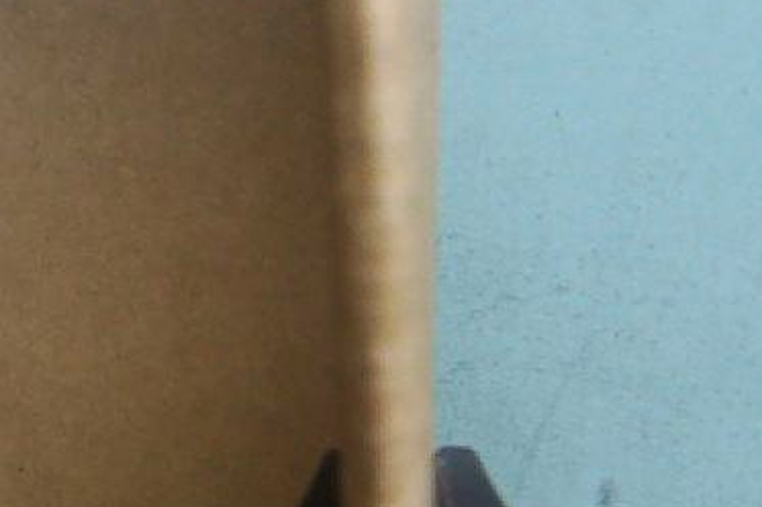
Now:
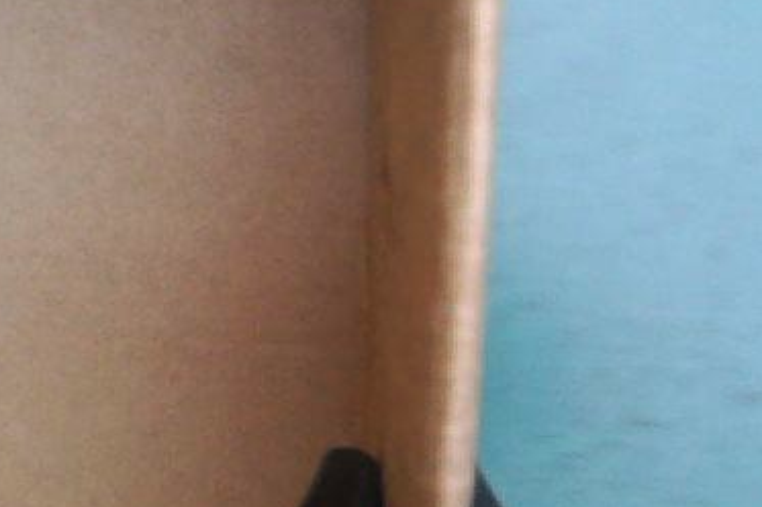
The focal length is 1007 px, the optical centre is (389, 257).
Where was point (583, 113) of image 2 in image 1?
[497, 146]
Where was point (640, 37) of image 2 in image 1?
[523, 115]
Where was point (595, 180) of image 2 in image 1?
[502, 176]
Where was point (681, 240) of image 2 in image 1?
[543, 206]
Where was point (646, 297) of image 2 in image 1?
[526, 231]
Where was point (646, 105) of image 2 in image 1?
[526, 144]
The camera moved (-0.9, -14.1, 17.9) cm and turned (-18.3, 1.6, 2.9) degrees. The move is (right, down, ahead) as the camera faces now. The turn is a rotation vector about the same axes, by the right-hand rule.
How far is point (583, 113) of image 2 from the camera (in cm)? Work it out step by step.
In image 1: (497, 146)
Lens distortion: small
Without the rotation = (497, 146) rotated by (18.3, -1.6, -2.9) degrees = (462, -208)
Shift in y = -208 − 113 = -321 px
Pixels from centre = -208 − 257 = -465 px
Depth = (focal length × move down − pixels from centre × move ahead) / shift = (1007 × (-14.1) − (-465) × 17.9) / (-321) = (-14198.7 − (-8323.5)) / (-321) = -5875.2 / (-321) = 18.3 cm
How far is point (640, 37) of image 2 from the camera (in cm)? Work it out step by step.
In image 1: (523, 115)
Lens distortion: small
Without the rotation = (523, 115) rotated by (18.3, -1.6, -2.9) degrees = (490, -247)
Shift in y = -247 − 37 = -284 px
Pixels from centre = -247 − 257 = -504 px
Depth = (focal length × move down − pixels from centre × move ahead) / shift = (1007 × (-14.1) − (-504) × 17.9) / (-284) = (-14198.7 − (-9021.6)) / (-284) = -5177.1 / (-284) = 18.2 cm
